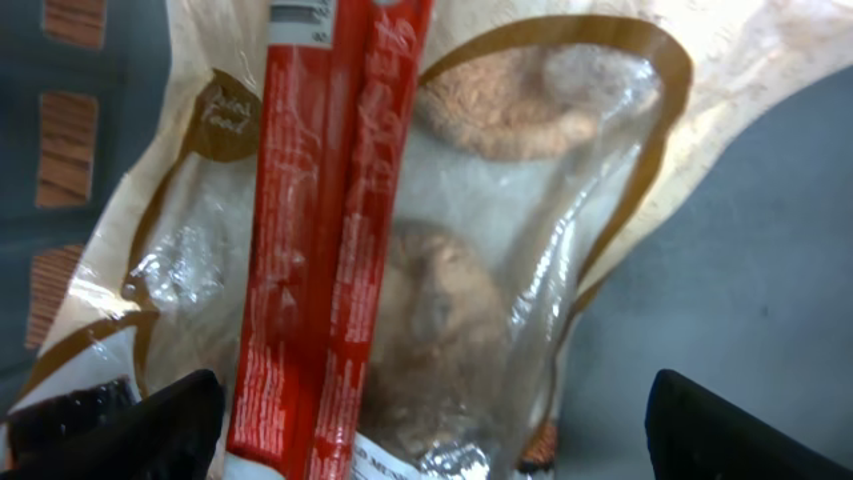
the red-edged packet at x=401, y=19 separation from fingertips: 3.0 inches
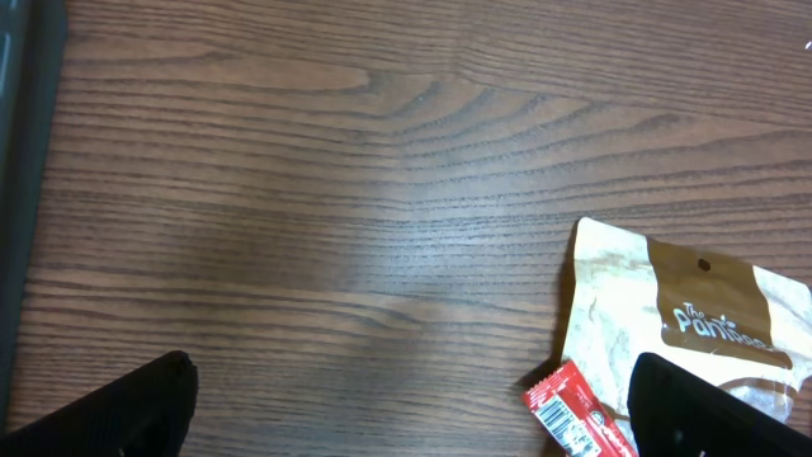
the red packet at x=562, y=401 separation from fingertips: 6.0 inches
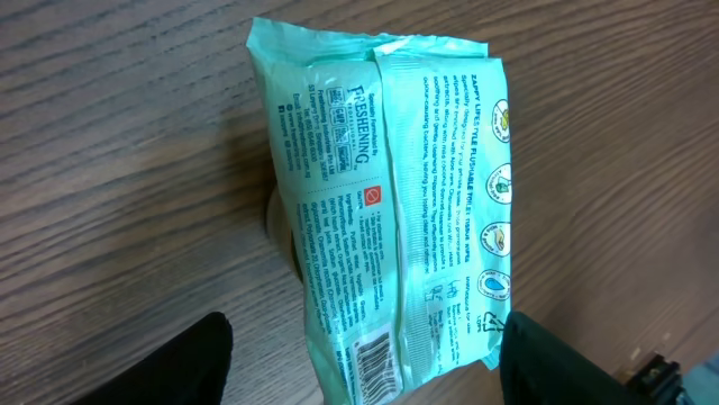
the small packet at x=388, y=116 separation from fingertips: 2.3 inches
